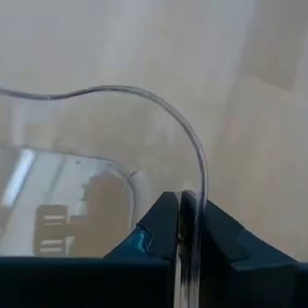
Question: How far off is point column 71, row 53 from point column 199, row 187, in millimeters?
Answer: The distance is about 121 millimeters.

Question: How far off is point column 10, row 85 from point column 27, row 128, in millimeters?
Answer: The distance is about 29 millimeters.

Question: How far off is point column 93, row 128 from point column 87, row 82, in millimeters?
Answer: The distance is about 30 millimeters.

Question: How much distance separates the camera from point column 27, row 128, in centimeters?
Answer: I'd say 16.9 centimeters.

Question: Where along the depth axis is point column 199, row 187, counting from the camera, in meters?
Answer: It's 0.185 meters away.

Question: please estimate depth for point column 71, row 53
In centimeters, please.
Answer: Maybe 17.9 centimeters.

